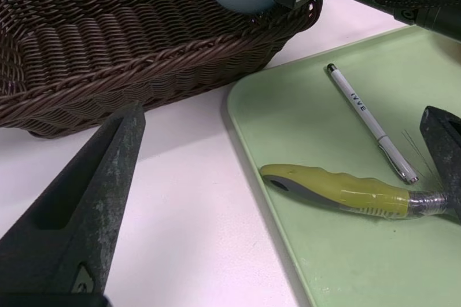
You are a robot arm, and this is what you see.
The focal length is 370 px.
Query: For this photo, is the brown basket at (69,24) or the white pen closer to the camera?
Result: the white pen
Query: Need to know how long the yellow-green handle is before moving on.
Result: ~11 centimeters
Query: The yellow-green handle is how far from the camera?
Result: ~28 centimeters
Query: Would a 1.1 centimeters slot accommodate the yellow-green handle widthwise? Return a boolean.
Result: false
